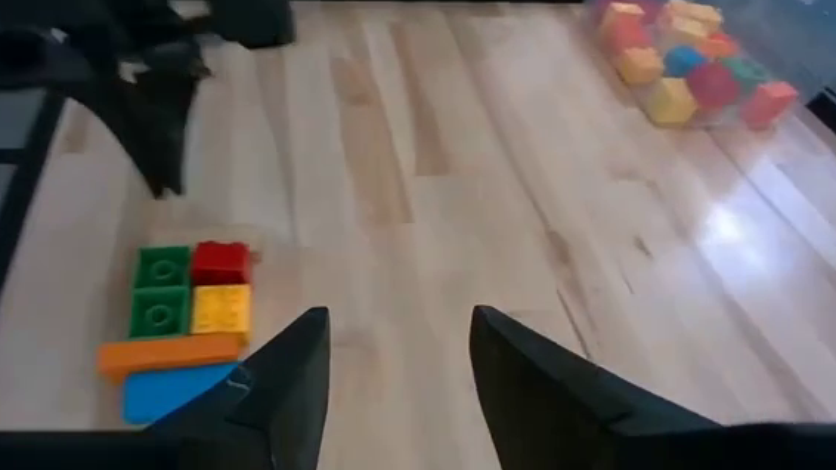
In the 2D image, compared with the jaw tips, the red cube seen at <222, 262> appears higher.
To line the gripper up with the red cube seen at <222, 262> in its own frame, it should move 3.8 inches left and 2.1 inches down.
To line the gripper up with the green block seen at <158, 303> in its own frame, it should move 5.2 inches left and 2.9 inches down.
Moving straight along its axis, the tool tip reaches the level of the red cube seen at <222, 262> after 6.8 inches.
